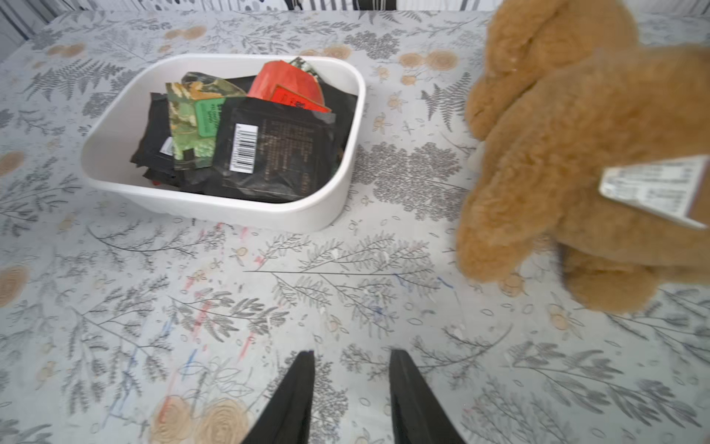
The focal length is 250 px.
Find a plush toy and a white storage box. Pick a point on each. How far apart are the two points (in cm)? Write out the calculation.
Plush toy: at (617, 110), depth ≈ 10.5 cm
White storage box: at (112, 173), depth ≈ 23.4 cm
Difference across the image ≈ 33.8 cm
Depth difference = 23.4 − 10.5 = 12.9 cm
Straight-line distance = √(difference across the image² + depth difference²) = √(33.8² + 12.9²) = 36.2 cm
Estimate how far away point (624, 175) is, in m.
0.10
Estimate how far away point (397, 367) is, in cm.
8.5
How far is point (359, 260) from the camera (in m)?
0.22
